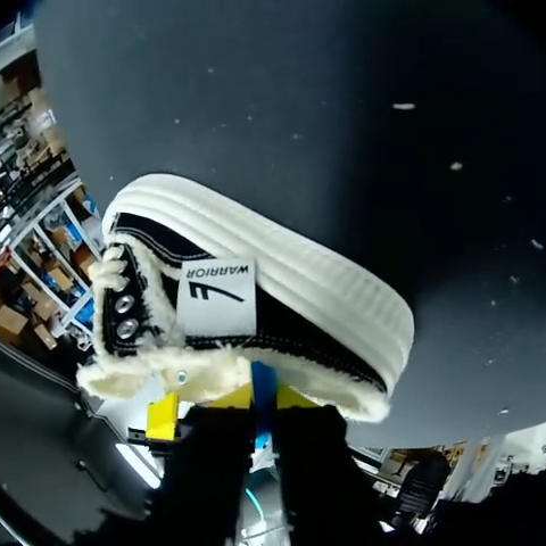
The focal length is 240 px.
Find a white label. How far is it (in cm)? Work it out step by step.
Pixel: (215, 298)
Edges: (214, 260), (216, 336)
Span in pixels = √((216 − 214)² + (336 − 260)²) = 76 px
Actual span ≈ 3.4 cm
Depth = focal length × actual span ÷ span in pixels = 240 × 3.4 ÷ 76 = 10.7 cm
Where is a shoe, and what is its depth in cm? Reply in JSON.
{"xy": [333, 332], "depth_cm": 9.0}
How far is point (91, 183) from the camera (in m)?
0.283
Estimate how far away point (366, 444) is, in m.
0.401
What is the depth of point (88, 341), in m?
2.685
